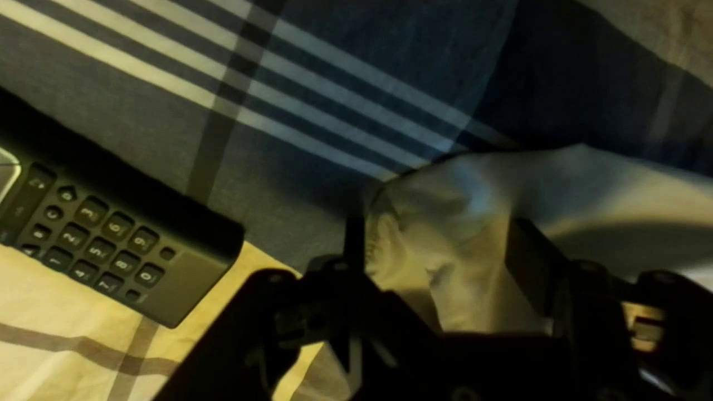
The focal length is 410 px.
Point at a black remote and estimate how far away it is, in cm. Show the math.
Location: (95, 219)
Opposite edges: (62, 273), (125, 162)
Size in the image = sqrt((125 - 62)^2 + (273 - 162)^2) = 128 px
Actual size ≈ 5.0 cm
Depth = focal length * actual size / size in the image = 410 * 5.0 / 128 = 16.0 cm
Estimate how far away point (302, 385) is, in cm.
21.2
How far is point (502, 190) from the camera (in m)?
0.160
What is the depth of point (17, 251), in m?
0.170
